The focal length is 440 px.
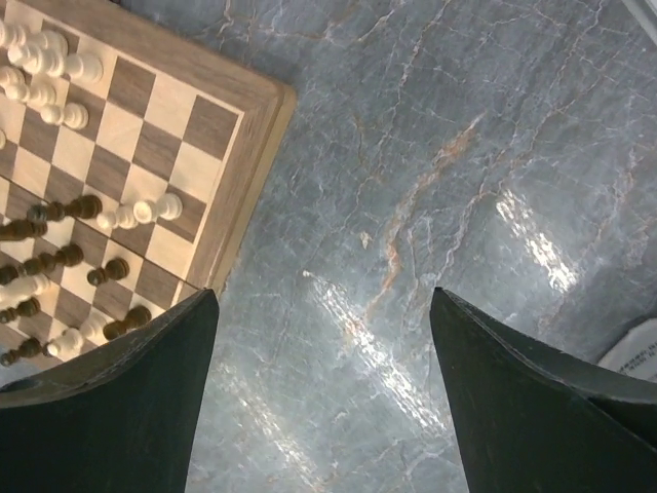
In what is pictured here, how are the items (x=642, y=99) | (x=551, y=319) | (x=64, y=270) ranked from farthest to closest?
(x=64, y=270) → (x=551, y=319) → (x=642, y=99)

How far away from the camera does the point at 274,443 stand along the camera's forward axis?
13.52 inches

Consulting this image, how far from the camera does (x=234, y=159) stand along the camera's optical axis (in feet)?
0.894

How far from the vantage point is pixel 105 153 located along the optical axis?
29.7 cm

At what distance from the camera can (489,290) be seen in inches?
10.72

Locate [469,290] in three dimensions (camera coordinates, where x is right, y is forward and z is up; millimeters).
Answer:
(88, 276, -27)

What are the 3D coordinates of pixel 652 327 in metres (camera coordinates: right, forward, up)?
(0.177, 0.239, -0.044)

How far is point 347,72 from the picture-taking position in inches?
10.52

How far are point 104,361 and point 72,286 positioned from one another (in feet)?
0.936

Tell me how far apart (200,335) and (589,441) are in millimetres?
102

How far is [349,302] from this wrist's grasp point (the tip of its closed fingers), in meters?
0.153

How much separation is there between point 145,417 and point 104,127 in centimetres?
25.7

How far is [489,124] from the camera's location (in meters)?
0.252

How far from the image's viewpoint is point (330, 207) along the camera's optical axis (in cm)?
28.9

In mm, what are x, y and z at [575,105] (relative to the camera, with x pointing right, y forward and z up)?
(134, 238, 77)

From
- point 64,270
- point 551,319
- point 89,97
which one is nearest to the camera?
point 551,319

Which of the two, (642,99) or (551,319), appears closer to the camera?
(642,99)

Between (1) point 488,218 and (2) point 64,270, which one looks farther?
(2) point 64,270

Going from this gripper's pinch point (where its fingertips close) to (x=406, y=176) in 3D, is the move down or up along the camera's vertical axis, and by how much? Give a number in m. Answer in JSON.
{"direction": "up", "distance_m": 0.061}

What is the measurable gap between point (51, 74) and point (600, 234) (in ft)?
1.084

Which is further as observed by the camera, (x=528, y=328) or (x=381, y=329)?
(x=381, y=329)

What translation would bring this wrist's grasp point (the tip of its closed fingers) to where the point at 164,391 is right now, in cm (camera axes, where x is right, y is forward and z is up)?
(-3.6, -4.8, -1.6)

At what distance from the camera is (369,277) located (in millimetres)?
292

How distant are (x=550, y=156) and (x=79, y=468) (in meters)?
0.257

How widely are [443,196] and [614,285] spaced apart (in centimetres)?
10.9

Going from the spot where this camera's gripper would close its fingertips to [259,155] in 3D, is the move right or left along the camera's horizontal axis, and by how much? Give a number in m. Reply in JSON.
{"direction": "left", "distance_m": 0.040}

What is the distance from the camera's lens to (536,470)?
7.6cm
